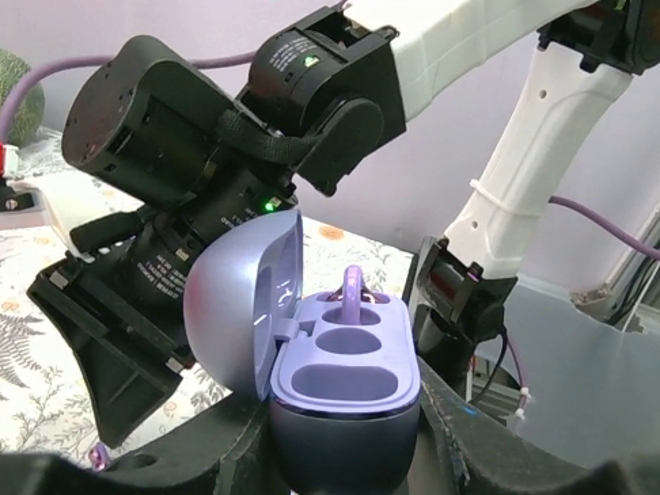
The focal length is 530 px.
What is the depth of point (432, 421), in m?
0.096
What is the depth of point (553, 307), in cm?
77.6
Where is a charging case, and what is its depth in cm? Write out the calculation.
Pixel: (333, 369)
Endpoints: (228, 233), (405, 474)
Span in pixels = sqrt((405 - 228)^2 + (474 - 233)^2) = 299 px
True span: about 5.7 cm
Depth = focal length * true span / span in pixels = 530 * 5.7 / 299 = 10.1 cm
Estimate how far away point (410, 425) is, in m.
0.092
